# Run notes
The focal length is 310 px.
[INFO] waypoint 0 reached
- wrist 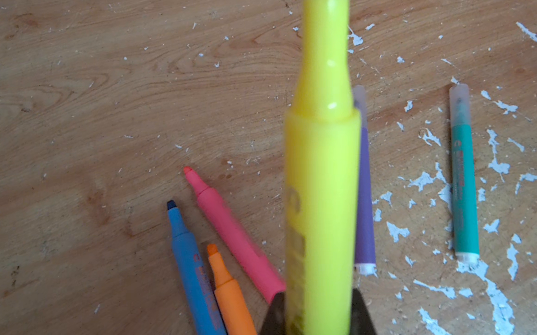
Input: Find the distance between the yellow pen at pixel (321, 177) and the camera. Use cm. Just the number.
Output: 6.0
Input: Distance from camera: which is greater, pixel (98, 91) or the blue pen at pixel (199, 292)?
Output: pixel (98, 91)
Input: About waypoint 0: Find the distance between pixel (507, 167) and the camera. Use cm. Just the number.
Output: 22.8
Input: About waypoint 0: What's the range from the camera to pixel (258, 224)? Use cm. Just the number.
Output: 23.2
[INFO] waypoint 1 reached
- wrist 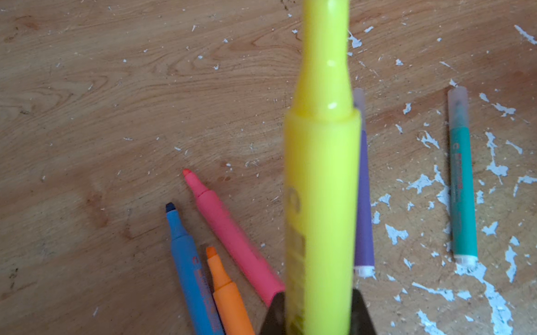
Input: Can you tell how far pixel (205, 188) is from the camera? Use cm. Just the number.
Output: 23.4
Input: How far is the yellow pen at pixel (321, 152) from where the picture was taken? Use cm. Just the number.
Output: 5.8
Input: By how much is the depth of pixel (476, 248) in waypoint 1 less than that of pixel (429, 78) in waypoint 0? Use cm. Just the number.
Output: 4.8
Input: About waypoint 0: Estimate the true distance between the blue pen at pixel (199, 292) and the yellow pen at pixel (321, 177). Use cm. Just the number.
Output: 17.4
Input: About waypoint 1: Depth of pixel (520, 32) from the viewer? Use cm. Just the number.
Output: 26.5
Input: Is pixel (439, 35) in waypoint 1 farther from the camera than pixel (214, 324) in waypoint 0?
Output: yes
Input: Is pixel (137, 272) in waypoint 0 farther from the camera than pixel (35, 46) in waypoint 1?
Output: no
